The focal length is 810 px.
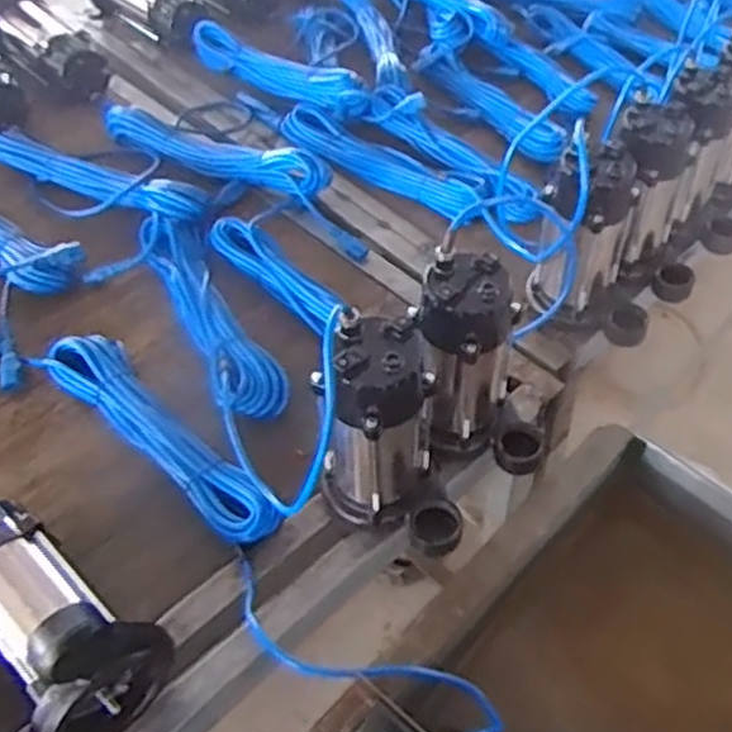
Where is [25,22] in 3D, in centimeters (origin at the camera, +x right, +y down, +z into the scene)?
(-55.2, -56.9, 143.4)

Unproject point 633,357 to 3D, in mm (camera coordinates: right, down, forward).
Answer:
(666, -21, 1940)

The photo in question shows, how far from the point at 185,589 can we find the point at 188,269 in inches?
17.05

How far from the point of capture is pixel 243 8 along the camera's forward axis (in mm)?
1470

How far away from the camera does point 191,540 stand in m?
0.849

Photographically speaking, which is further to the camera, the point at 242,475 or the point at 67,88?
the point at 67,88

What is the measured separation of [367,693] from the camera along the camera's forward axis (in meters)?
0.730

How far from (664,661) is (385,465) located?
37.9cm

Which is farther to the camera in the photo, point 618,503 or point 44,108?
point 44,108

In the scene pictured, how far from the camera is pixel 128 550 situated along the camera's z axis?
0.843m

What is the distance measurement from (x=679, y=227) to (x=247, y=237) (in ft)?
2.006

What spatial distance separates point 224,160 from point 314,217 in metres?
0.205

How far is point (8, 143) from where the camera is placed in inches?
47.74

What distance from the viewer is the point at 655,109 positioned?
953 mm

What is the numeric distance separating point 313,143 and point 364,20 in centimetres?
32.4

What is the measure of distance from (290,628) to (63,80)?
3.014ft

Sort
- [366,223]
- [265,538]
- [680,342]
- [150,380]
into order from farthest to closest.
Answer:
[680,342]
[366,223]
[150,380]
[265,538]

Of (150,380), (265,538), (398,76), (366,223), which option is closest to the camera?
(265,538)

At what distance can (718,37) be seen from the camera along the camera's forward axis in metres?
1.058

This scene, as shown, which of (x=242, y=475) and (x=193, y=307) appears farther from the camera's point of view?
(x=193, y=307)

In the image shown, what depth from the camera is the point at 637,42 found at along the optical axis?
1479 mm

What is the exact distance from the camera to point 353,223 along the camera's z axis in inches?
46.99

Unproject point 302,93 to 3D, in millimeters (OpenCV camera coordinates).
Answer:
(-94, -427, 1296)
